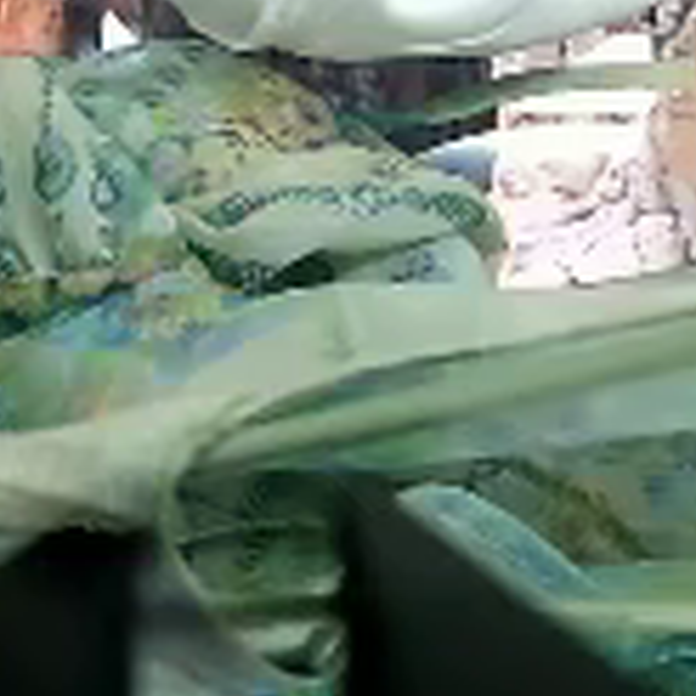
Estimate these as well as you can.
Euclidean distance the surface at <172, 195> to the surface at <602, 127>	16.0 cm
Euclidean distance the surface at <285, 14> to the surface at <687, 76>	15.2 cm
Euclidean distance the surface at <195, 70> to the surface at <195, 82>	0.5 cm
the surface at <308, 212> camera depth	40.5 cm
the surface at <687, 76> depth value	49.8 cm
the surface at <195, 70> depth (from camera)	44.9 cm
